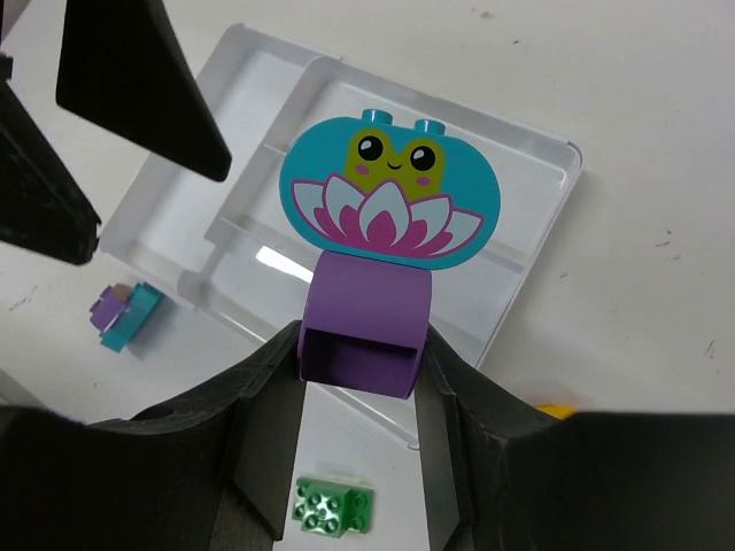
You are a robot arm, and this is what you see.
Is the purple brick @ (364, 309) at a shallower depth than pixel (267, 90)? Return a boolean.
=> True
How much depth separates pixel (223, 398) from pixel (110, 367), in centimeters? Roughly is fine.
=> Pixel (110, 367) sits deeper in the scene than pixel (223, 398), by 36 centimeters.
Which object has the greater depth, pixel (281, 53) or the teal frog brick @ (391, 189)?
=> Ranking pixel (281, 53) and the teal frog brick @ (391, 189) by depth, the farther comes out as pixel (281, 53).
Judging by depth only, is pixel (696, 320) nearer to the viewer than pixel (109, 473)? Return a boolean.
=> False
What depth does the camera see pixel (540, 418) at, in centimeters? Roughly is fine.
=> The camera is separated from pixel (540, 418) by 7 centimeters.
